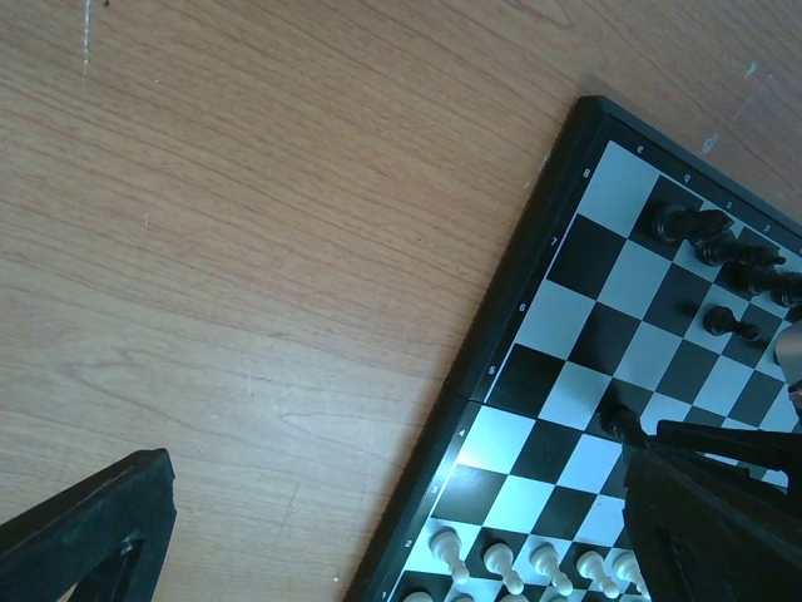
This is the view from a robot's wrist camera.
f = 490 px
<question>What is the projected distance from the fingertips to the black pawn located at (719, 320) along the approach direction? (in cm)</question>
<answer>15.1</answer>
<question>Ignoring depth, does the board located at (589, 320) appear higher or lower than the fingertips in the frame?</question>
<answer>higher</answer>
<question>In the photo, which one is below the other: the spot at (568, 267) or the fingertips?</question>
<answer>the fingertips</answer>
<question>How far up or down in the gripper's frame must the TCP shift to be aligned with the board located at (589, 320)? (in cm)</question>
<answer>down: 3.3</answer>
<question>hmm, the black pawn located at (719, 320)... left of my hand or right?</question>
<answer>right</answer>
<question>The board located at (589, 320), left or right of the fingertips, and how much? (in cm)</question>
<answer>right: 9.0</answer>
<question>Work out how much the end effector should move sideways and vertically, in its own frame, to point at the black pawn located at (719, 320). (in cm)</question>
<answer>right: 16.4, then down: 4.1</answer>
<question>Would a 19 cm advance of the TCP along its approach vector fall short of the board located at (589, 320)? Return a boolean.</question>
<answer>false</answer>
